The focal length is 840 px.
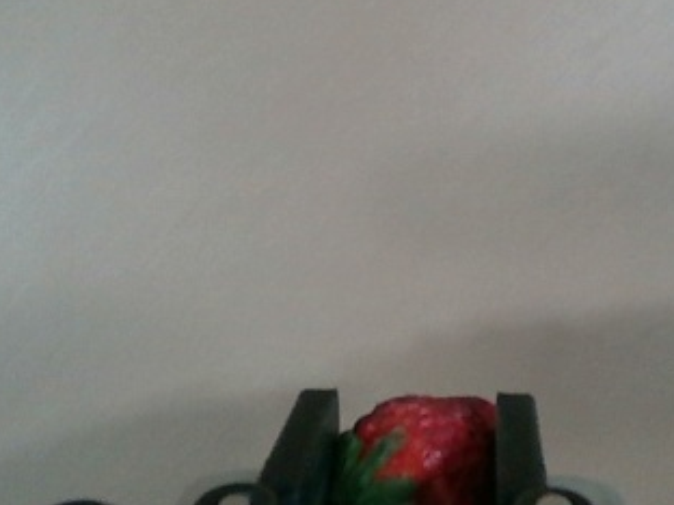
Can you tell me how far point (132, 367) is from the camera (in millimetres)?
241

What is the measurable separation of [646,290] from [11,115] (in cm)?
18.1

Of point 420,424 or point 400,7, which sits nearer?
point 420,424

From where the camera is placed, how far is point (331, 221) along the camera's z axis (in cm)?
23.4

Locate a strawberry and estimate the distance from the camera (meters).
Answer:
(426, 458), 0.142 meters

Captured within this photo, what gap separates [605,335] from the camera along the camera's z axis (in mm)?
235

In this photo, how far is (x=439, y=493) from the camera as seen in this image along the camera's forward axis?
14.1 cm

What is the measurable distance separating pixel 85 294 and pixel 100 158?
0.120ft

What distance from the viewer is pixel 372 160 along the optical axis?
0.761ft

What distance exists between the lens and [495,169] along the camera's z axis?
0.23 metres

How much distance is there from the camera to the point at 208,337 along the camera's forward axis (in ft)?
0.78

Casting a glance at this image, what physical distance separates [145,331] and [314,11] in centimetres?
9.8

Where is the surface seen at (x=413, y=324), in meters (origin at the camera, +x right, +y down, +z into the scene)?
(0.022, 0.020, 0.237)

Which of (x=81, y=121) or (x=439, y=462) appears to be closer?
(x=439, y=462)

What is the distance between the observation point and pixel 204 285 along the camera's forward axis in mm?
238

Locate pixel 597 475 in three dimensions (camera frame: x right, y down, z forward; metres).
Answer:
(0.075, 0.064, 0.239)

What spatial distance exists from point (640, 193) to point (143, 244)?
0.14m
